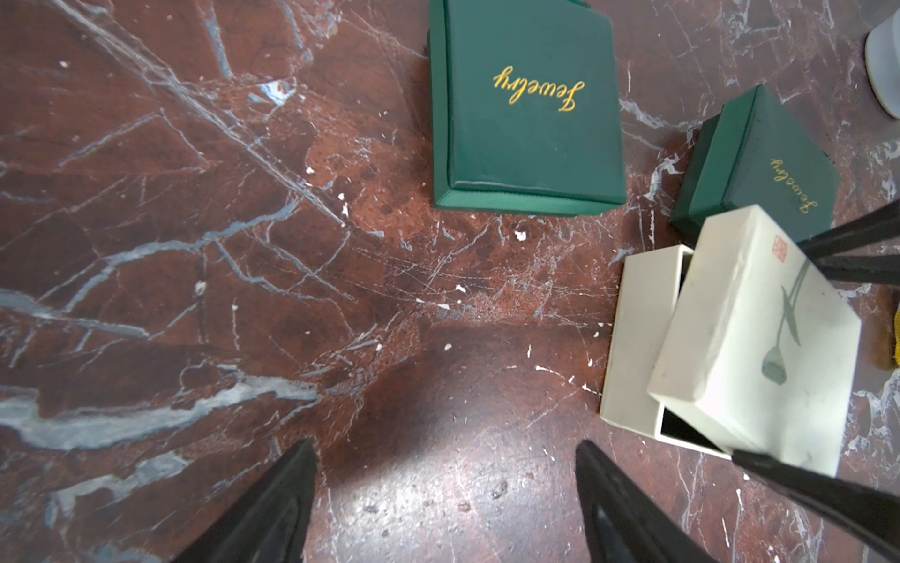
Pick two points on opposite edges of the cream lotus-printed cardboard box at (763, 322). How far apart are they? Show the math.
Actual span ≈ 9.0 cm
Opposite edges: (737, 448), (783, 231)
Apparent span = √((783 - 737)² + (448 - 231)²) = 222 px
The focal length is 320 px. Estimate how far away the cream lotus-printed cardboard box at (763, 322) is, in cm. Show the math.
Depth = focal length · actual span / apparent span = 320 · 9.0 / 222 = 13.0 cm
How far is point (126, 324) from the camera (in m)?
0.11
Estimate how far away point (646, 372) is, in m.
0.15
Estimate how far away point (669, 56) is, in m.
0.21
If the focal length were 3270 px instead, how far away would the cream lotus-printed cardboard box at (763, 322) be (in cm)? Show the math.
Depth = focal length · actual span / apparent span = 3270 · 9.0 / 222 = 132.6 cm
